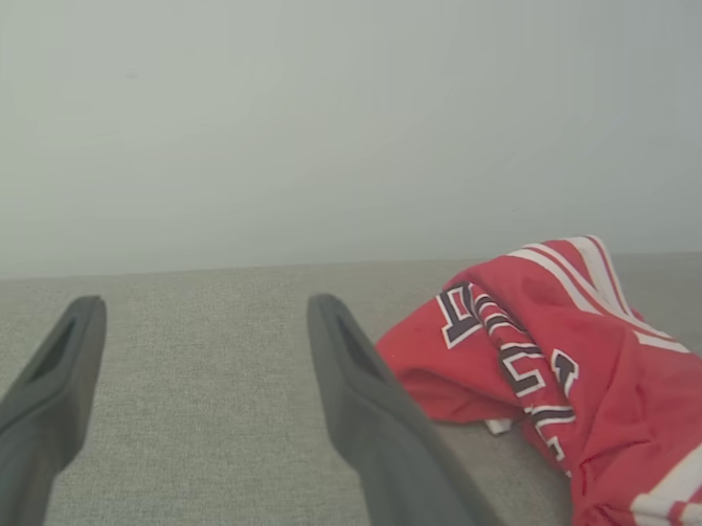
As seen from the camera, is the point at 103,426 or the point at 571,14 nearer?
the point at 103,426

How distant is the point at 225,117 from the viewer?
59.8 cm

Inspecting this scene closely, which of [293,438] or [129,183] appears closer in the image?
[293,438]

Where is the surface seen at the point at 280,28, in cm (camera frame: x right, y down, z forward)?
(-7.8, -26.3, 57.3)

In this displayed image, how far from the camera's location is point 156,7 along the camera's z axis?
53.1cm

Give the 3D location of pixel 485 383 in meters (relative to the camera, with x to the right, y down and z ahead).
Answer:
(0.067, 0.061, 0.281)

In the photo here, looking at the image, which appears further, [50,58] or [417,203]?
[417,203]

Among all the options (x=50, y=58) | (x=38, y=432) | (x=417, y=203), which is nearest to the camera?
(x=38, y=432)

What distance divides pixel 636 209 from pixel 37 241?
0.81 metres

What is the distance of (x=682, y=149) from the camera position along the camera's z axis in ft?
2.47

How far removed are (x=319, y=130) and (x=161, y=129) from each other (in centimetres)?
19.2

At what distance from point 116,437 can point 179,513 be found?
0.209 ft

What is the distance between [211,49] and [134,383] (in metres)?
0.41

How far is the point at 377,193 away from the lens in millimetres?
684

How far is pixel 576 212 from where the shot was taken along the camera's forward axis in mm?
761

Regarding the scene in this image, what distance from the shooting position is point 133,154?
1.934 feet

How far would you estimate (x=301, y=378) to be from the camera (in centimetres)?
32.3

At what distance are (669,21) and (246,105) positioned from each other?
496 mm

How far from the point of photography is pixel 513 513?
0.833 ft

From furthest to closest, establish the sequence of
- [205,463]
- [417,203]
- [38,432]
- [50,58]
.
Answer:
[417,203]
[50,58]
[205,463]
[38,432]

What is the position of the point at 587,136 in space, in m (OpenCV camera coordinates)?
(0.286, -0.157, 0.715)

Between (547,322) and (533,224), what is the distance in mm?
490

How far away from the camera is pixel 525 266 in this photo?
0.32 metres
